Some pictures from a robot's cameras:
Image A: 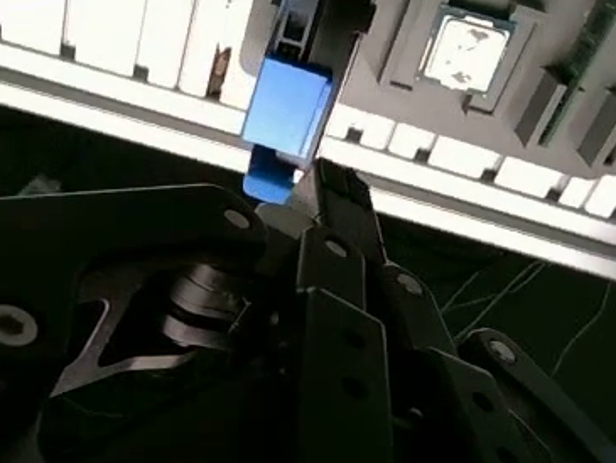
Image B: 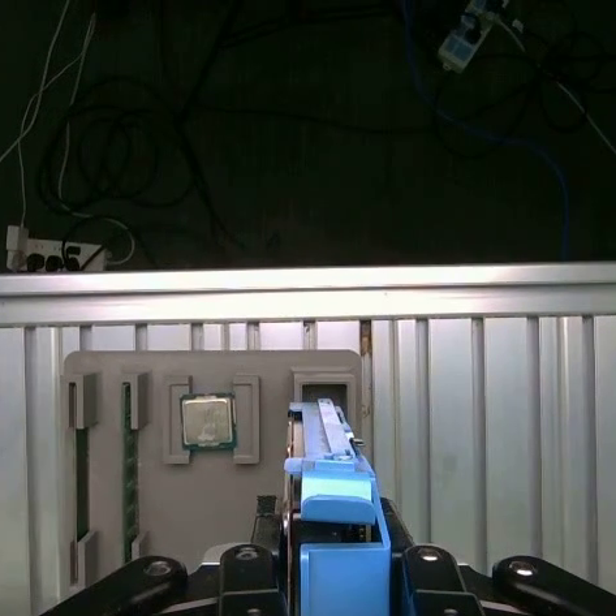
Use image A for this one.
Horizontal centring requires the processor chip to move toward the left.
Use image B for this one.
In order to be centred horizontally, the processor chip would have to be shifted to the right.
